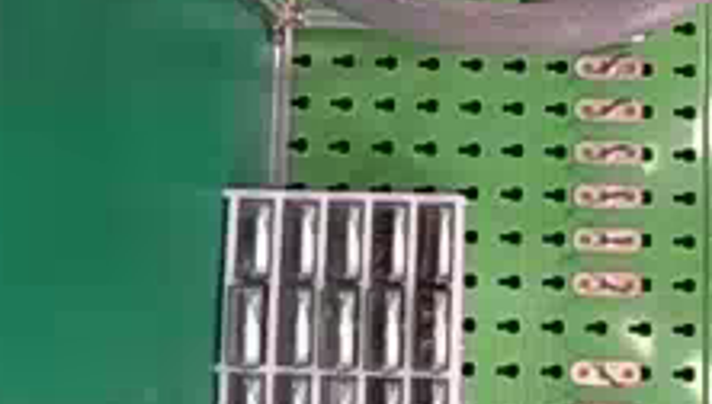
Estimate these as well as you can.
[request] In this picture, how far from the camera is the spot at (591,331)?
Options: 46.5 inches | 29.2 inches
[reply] 29.2 inches
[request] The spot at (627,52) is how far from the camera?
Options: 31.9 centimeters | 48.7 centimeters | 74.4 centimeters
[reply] 74.4 centimeters
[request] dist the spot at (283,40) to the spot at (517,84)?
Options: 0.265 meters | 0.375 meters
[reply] 0.265 meters
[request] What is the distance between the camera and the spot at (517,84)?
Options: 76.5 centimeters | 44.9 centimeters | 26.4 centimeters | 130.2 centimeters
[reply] 76.5 centimeters
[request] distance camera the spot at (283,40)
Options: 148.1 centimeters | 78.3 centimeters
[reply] 78.3 centimeters
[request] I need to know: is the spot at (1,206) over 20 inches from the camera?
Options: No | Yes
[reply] No
